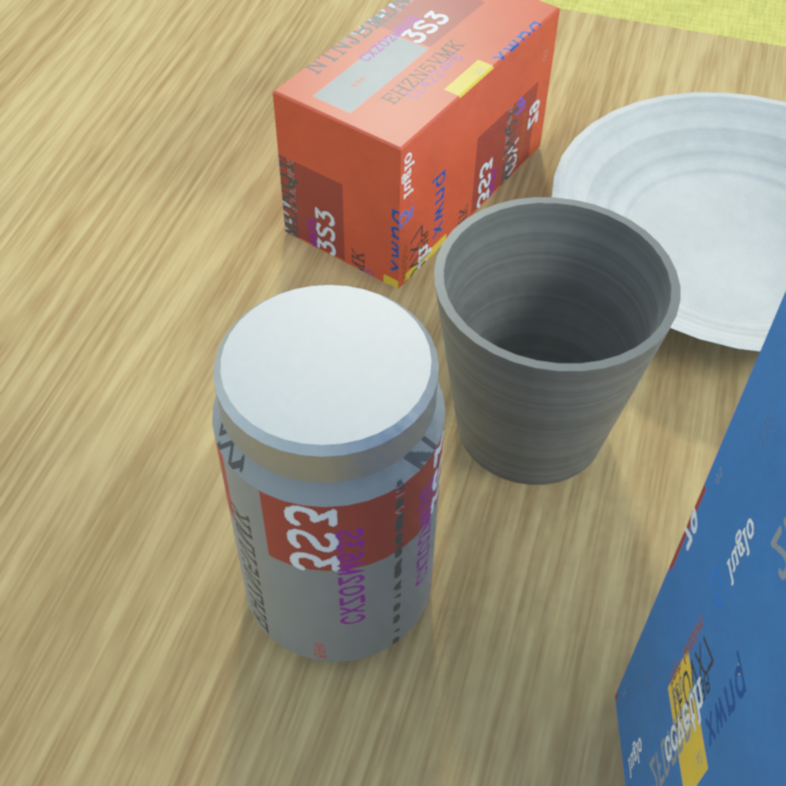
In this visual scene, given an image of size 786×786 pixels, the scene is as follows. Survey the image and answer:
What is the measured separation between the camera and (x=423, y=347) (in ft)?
0.892

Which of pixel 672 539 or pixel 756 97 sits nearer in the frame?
pixel 672 539

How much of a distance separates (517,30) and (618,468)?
186mm

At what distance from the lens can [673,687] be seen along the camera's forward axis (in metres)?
0.264

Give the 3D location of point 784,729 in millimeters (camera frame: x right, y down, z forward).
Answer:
(70, 60, 189)

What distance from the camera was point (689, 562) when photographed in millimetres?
252

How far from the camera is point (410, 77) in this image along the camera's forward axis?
41.6 centimetres

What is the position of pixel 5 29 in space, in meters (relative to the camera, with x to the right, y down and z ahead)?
(-0.206, -0.193, 0.565)

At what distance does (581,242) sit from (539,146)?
0.487 ft

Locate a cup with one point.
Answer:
[549, 312]

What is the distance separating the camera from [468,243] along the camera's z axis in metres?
0.360

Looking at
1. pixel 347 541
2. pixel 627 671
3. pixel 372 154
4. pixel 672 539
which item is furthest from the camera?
pixel 372 154

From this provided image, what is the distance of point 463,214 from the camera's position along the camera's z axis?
46.6 centimetres

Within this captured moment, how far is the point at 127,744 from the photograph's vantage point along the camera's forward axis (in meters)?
0.322

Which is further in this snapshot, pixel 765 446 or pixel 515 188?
pixel 515 188

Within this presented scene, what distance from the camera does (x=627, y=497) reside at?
381mm

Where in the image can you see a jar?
(331, 466)

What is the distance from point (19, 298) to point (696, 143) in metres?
0.309

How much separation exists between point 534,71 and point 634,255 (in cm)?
13.7
